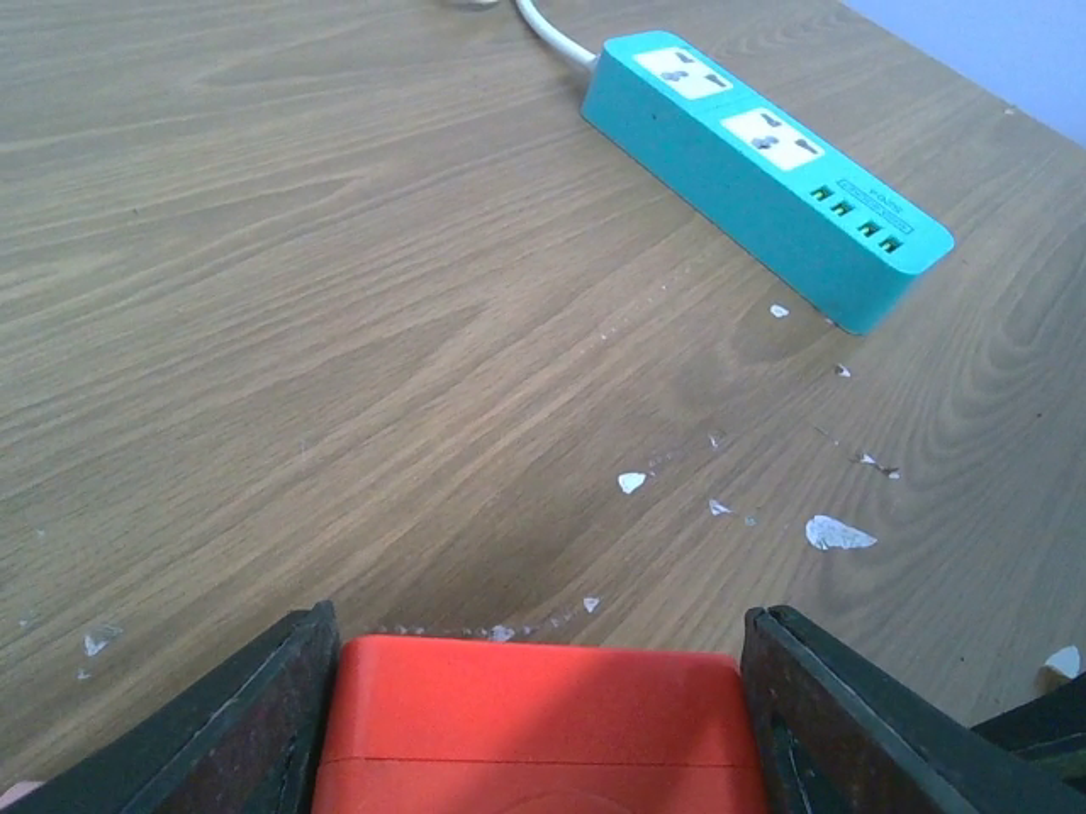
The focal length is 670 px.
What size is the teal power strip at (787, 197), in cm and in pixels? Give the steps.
Actual size ~ 15.4 cm
Edges: (599, 57), (906, 287)
Apparent size = sqrt((906 - 599)**2 + (287 - 57)**2) = 384 px
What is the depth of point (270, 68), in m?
0.260
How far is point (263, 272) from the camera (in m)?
0.198
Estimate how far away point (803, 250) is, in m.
0.248
